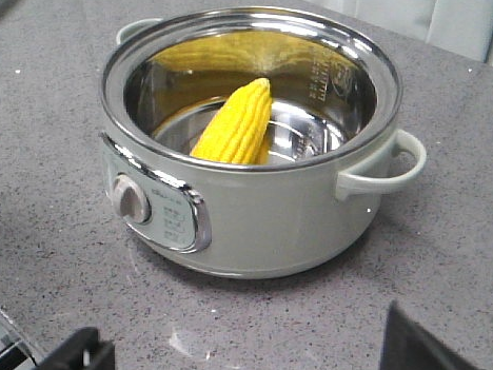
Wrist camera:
- How much is the width of the pot at (278, 217)? (in centimetres) Round it. Number only.
= 22
- Which sits further from the lens, the pot at (278, 217) or the corn at (232, 138)?
= corn
- Depth reading at the knob at (129, 199)? (in centimetres) Round it. Number only.
= 38
- I'd like to know the distance between the corn at (232, 138) and the knob at (129, 199). (in centimetres) Round it. Number only.
= 10
